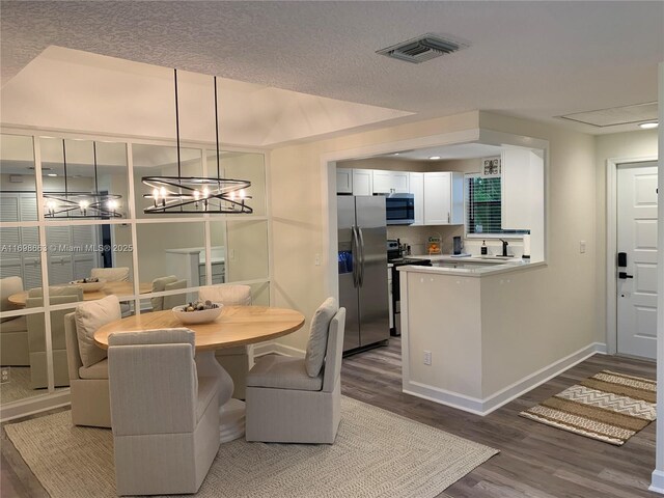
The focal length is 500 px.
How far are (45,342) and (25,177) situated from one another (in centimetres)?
138

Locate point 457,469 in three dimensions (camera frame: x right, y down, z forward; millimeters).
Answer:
(762, 1344, 3029)

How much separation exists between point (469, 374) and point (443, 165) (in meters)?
4.21

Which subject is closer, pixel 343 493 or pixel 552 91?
pixel 343 493

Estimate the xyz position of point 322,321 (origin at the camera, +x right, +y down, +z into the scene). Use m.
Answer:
(-0.07, 0.48, 3.30)

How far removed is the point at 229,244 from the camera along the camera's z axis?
5.44 meters

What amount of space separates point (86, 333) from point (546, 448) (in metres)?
3.33

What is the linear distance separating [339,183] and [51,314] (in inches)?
129

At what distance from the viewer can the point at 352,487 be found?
9.37ft

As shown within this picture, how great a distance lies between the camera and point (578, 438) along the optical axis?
136 inches

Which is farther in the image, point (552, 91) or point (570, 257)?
point (570, 257)

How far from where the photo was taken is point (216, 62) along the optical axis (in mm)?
2455

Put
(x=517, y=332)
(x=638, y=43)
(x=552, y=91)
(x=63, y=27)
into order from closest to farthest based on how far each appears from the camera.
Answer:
(x=63, y=27), (x=638, y=43), (x=552, y=91), (x=517, y=332)

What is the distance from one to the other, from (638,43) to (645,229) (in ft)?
11.1

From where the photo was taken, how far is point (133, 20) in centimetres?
190

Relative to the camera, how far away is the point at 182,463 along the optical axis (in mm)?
2781

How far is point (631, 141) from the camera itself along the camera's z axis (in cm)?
508

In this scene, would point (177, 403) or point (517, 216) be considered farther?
point (517, 216)

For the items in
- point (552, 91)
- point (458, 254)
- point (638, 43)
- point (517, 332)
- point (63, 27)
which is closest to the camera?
point (63, 27)

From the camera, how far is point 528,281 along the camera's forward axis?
4387 millimetres

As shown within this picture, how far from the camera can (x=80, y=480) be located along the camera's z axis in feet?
9.86

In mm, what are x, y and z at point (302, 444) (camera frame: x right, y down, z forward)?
(-201, 1332, 3385)

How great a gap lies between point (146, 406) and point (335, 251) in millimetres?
2840
